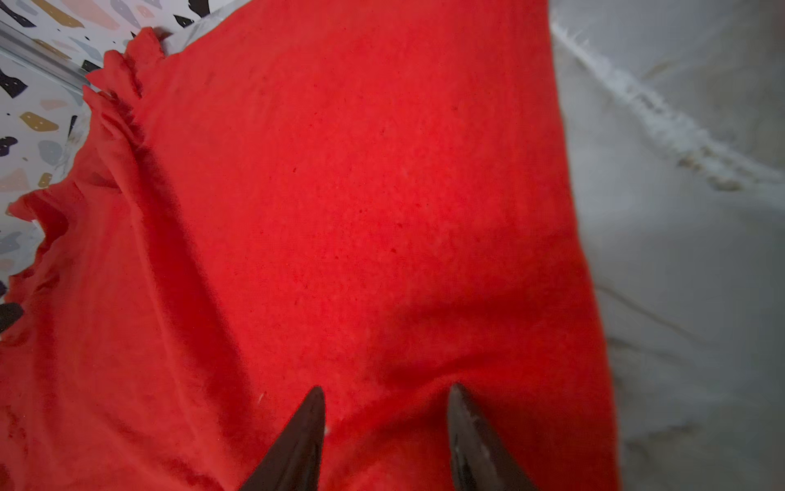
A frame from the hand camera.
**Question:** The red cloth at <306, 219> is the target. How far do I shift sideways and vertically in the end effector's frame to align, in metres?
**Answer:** The gripper should go 0.042 m left and 0.030 m up.

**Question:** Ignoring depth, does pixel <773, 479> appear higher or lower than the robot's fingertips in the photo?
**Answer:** In the photo, pixel <773, 479> appears lower than the robot's fingertips.

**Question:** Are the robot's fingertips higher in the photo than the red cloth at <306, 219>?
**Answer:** No.

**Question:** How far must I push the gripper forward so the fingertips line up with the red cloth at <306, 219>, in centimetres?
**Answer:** Roughly 8.0 cm.

